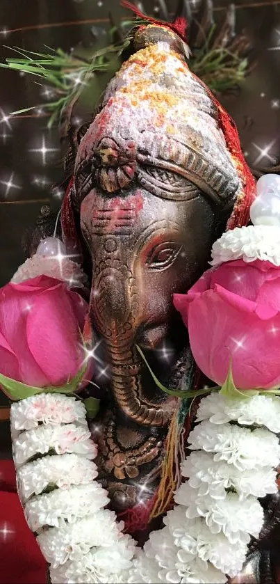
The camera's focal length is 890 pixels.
How far does the carved ornament on forehead at x=114, y=164 lie from the point of view of this shot?
A) 0.492 meters
B) 0.229 meters
A
Taking depth into account, what's the distance between the elephant head statue at x=149, y=240 and the carved ornament on forehead at x=114, y=164?
A) 0.046 meters
B) 0.025 meters
A
Does the green sepal at x=173, y=390 lie beyond 0.8 meters of the camera?
A) Yes
B) No
B
Distance of the spot at pixel x=205, y=466 from the lens?
A) 1.123 meters
B) 0.726 meters
C) 0.469 meters
C
How far is the white chrysanthemum at x=224, y=513 from the green sepal at x=173, y=390?
A) 0.074 meters
B) 0.115 meters
A
what is distance of the elephant head statue at x=149, y=240 to the camera
A) 0.492 meters
B) 1.829 meters
C) 1.181 meters
D) 0.763 meters
A
Along the viewing direction, how far away is the white chrysanthemum at x=224, y=513?
A) 0.456 meters
B) 0.275 meters
A
